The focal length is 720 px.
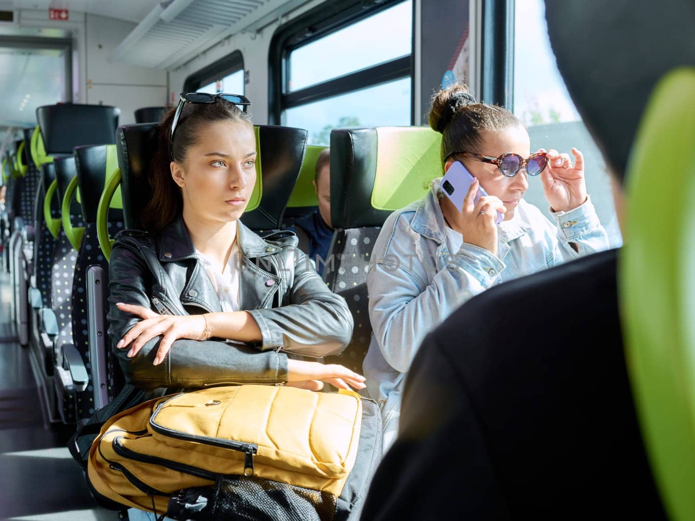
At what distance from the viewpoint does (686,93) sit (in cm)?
26

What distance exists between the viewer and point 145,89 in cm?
968

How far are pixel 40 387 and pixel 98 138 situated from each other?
158 centimetres

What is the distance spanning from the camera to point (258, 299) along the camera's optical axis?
1.89m

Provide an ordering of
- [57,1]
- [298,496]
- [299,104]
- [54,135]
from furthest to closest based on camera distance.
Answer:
1. [57,1]
2. [299,104]
3. [54,135]
4. [298,496]

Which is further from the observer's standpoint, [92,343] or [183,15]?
[183,15]

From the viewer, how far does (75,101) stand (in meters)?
9.34

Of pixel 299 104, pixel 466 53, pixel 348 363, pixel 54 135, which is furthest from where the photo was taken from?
pixel 299 104

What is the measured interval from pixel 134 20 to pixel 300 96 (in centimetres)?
394

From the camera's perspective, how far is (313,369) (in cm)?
173

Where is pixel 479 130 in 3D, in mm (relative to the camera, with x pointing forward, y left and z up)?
(1723, -314, 310)

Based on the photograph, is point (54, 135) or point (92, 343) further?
point (54, 135)

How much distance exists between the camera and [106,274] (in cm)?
230

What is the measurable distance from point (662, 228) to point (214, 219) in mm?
1689

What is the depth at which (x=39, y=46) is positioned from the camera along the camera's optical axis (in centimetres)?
919

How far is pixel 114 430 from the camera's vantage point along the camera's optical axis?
4.76ft

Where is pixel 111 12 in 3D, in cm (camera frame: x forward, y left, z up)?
(887, 289, 303)

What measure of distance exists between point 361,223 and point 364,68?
344cm

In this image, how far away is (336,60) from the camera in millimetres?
5949

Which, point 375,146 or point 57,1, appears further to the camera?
point 57,1

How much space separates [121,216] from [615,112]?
2586 mm

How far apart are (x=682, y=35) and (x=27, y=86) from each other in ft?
48.5

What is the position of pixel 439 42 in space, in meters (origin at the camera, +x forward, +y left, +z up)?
(3.74, -0.48, 1.13)
